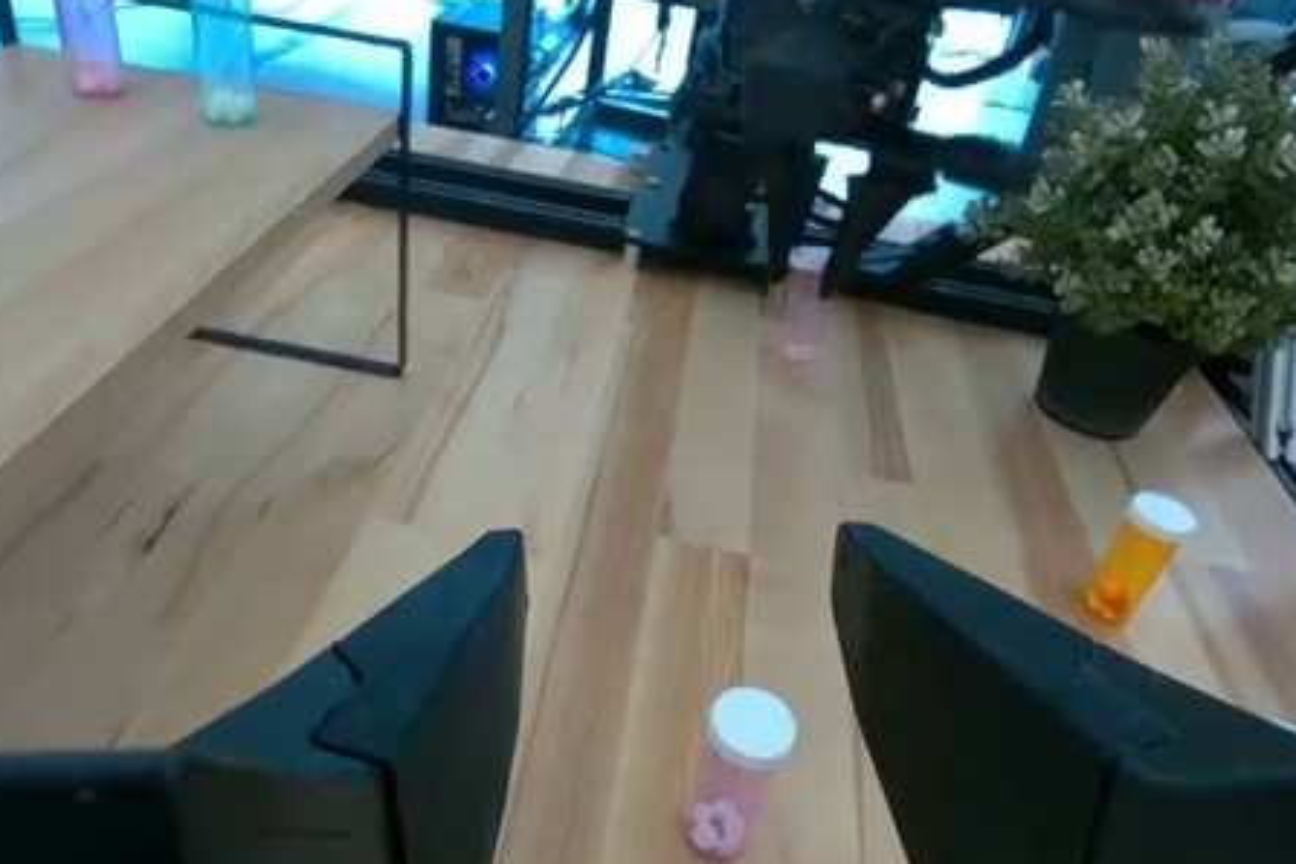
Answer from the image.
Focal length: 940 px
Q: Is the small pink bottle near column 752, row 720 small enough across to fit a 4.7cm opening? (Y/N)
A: Y.
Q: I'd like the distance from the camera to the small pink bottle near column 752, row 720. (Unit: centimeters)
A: 28.9cm.
